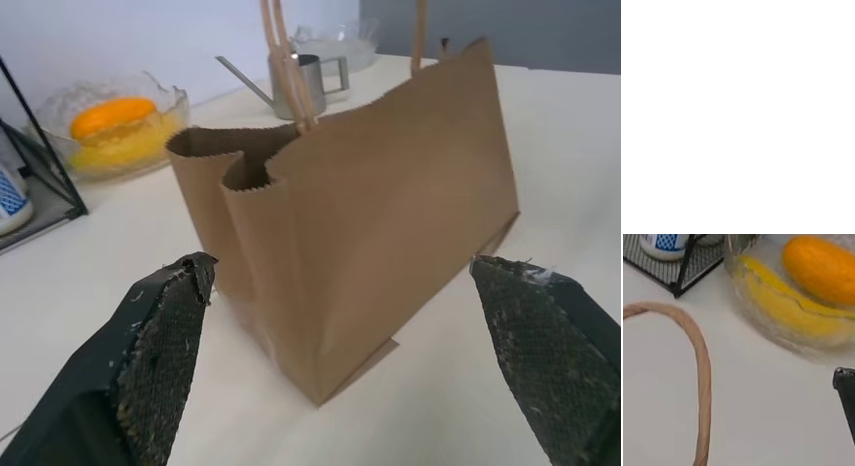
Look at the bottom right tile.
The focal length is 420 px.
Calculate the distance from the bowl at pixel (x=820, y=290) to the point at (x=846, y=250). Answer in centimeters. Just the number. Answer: 6.8
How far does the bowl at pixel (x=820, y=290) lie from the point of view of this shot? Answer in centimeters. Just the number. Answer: 48.0
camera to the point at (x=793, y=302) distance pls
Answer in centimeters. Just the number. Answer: 40.7
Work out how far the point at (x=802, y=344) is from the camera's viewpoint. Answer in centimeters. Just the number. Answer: 44.6
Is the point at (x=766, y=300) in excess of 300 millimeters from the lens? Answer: yes
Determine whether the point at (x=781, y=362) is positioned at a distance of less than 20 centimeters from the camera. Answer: no
